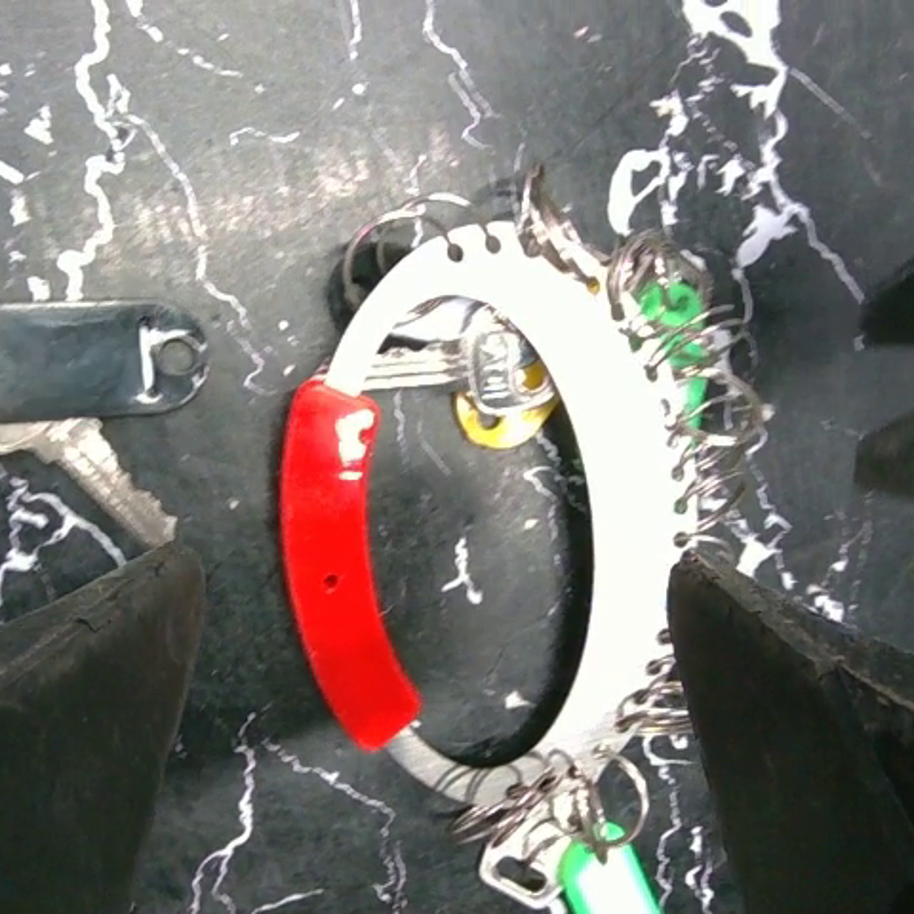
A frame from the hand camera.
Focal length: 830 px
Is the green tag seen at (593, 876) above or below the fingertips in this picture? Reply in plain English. In the picture, the green tag seen at (593, 876) is below the fingertips.
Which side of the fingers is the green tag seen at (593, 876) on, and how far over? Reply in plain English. It's 3.9 cm right.
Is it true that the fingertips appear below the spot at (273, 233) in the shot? Yes.
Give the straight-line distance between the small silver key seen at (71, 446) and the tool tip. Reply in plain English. approx 7.2 cm
